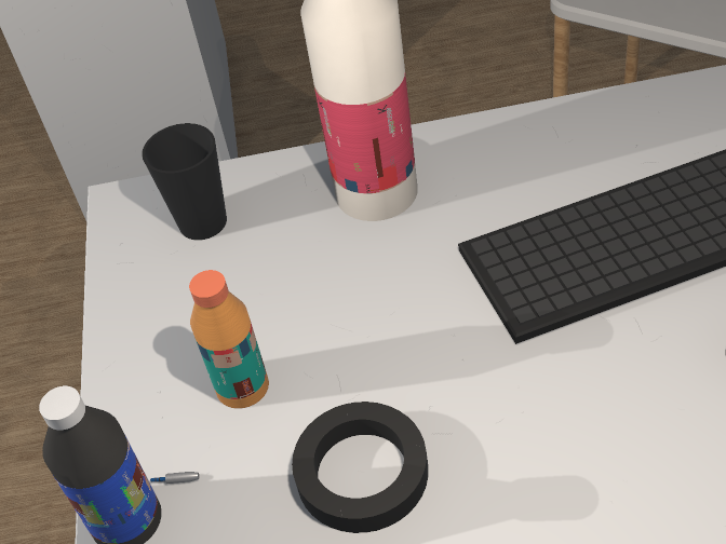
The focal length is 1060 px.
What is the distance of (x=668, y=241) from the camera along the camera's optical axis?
101.7 centimetres

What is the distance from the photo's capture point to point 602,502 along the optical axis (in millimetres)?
858

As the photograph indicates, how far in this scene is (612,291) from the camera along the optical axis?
98.3 centimetres

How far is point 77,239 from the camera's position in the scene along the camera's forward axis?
7.358ft

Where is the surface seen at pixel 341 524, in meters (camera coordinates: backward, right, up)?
(-0.858, -0.017, -0.204)

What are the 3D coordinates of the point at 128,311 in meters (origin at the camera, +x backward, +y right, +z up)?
(-1.057, -0.234, -0.039)

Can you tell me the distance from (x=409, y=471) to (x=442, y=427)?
67 millimetres

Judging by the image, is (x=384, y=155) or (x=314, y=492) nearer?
(x=314, y=492)

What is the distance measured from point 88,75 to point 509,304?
123.3 cm

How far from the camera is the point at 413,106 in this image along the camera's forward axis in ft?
7.886

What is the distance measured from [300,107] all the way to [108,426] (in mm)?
1720

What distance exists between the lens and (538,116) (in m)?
1.180

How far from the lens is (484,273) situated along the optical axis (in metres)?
1.016

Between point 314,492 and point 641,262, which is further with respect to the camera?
point 641,262

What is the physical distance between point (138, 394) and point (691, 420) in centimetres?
49.4

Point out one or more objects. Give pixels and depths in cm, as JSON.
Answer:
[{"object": "cup", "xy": [189, 186], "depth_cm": 104.4}, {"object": "plug", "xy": [177, 477], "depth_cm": 91.1}, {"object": "bottle", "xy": [97, 470], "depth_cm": 79.2}]

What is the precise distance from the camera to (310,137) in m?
2.373

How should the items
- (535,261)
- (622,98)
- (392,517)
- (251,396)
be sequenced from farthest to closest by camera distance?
(622,98) > (535,261) > (251,396) > (392,517)
